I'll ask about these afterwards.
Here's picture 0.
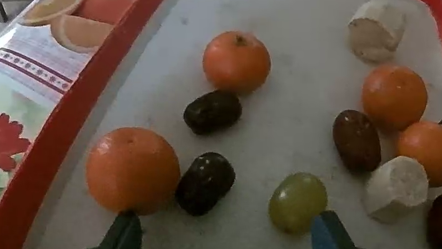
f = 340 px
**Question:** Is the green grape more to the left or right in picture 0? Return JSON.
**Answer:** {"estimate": "right"}

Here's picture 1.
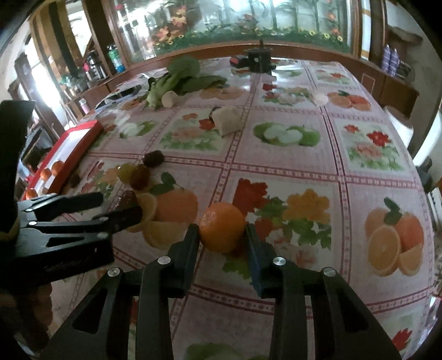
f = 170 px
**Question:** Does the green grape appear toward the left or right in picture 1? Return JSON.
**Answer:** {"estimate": "left"}

